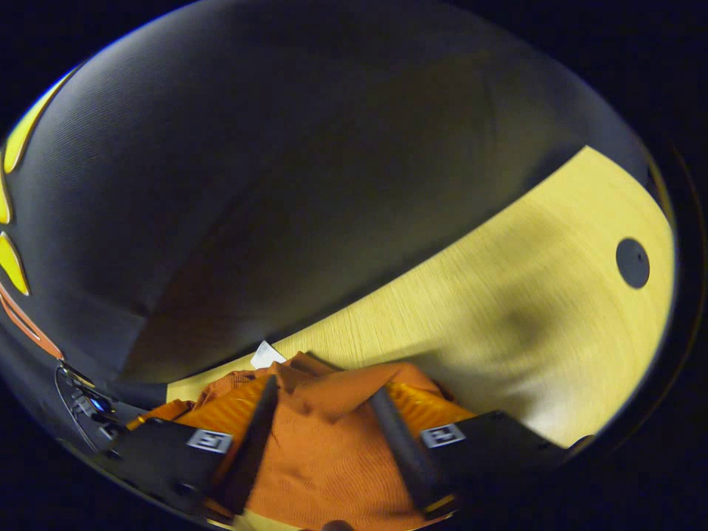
closer: pixel column 395, row 137 or pixel column 459, row 363: pixel column 395, row 137
pixel column 454, row 282 distance to camera (centimeters): 21.2
depth reading for pixel column 515, row 237 (centimeters): 19.5
pixel column 459, row 363 ↔ pixel column 395, row 137 distance (centimeters): 18.8
depth at pixel column 191, row 124 (centimeters): 6.3
farther of pixel column 133, row 245 and pixel column 168, row 313: pixel column 168, row 313
